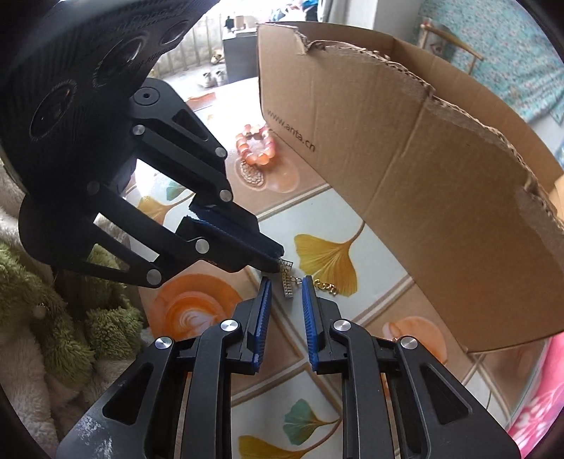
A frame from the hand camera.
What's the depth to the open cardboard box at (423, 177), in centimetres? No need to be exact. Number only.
9
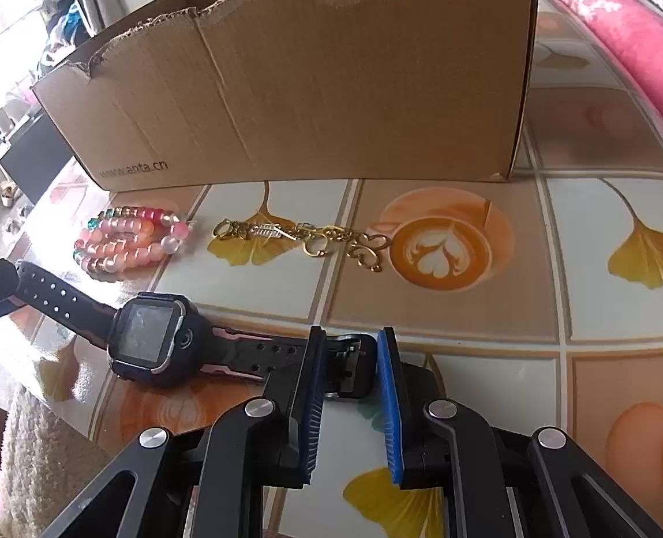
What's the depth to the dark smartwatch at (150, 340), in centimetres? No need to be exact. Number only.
12
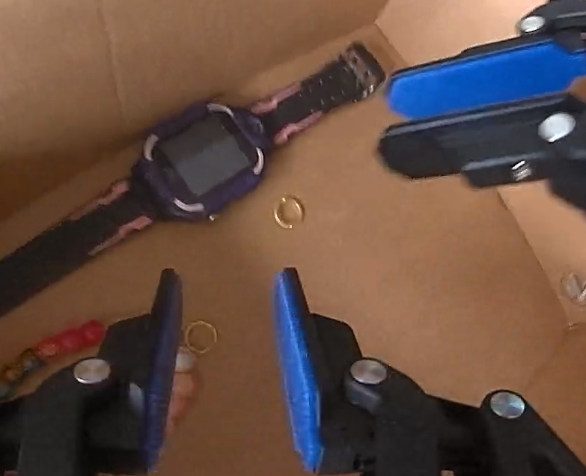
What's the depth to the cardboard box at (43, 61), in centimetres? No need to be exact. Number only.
10
